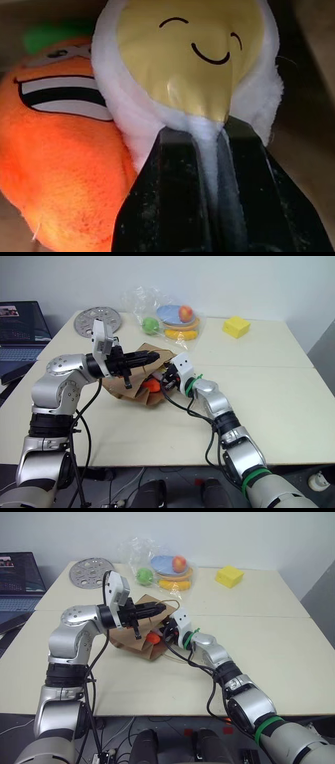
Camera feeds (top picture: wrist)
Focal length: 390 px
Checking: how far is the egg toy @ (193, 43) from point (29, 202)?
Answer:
7.1 centimeters
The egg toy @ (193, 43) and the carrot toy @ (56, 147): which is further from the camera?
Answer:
the carrot toy
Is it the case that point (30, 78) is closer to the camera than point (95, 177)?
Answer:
no
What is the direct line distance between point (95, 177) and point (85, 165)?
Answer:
0.5 centimeters
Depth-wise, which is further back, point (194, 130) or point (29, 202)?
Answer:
point (29, 202)
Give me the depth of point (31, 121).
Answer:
12.8 centimeters
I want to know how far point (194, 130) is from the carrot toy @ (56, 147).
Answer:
5.6 centimeters
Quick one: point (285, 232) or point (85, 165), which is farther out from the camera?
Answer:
point (85, 165)
